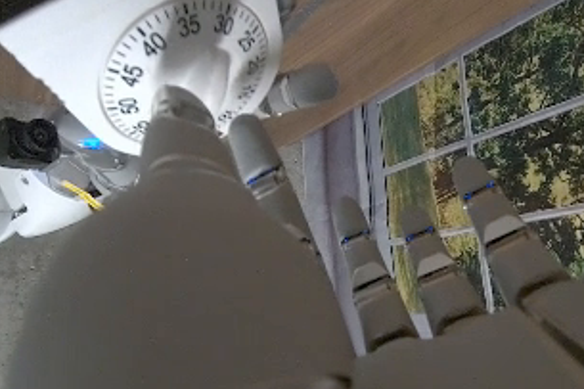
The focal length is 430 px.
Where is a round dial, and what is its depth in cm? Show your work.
Position in the image: (196, 45)
Opposite edges: (102, 74), (268, 59)
Size in the image = √((268 − 102)² + (74 − 59)²) = 167 px
True size ≈ 6.0 cm
Depth = focal length × true size / size in the image = 430 × 6.0 / 167 = 15.4 cm
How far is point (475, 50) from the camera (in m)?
0.68
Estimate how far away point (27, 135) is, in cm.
28.1
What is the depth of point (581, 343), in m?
0.07
